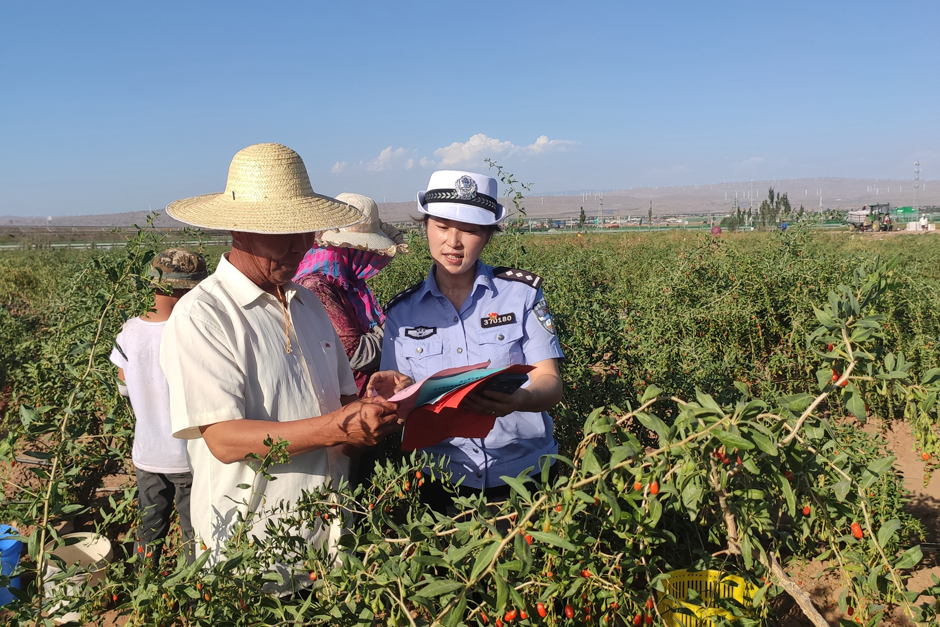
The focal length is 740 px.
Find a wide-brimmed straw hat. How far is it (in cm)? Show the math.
Location: (266, 197)
Opposite edges: (170, 204), (360, 211)
Apparent size = sqrt((360 - 170)^2 + (211 - 204)^2) = 190 px
Real size ≈ 47.3 cm
Distance from the camera = focal length * real size / apparent size = 740 * 47.3 / 190 = 184.2 cm
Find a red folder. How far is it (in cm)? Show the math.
Location: (450, 416)
Opposite edges: (402, 443), (533, 368)
Apparent size = sqrt((533 - 402)^2 + (443 - 368)^2) = 151 px
Real size ≈ 37.2 cm
Distance from the camera = focal length * real size / apparent size = 740 * 37.2 / 151 = 182.3 cm
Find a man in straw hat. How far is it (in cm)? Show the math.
Location: (266, 351)
Opposite edges: (262, 144), (289, 587)
Apparent size = sqrt((289 - 262)^2 + (587 - 144)^2) = 444 px
Real size ≈ 103.7 cm
Distance from the camera = focal length * real size / apparent size = 740 * 103.7 / 444 = 172.8 cm
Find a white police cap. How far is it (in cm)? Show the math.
Location: (462, 197)
Opposite edges: (418, 192), (505, 208)
Apparent size = sqrt((505 - 418)^2 + (208 - 192)^2) = 88 px
Real size ≈ 25.7 cm
Distance from the camera = focal length * real size / apparent size = 740 * 25.7 / 88 = 216.1 cm
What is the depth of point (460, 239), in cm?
215.8
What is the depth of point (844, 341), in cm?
130.5
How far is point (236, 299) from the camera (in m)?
1.727
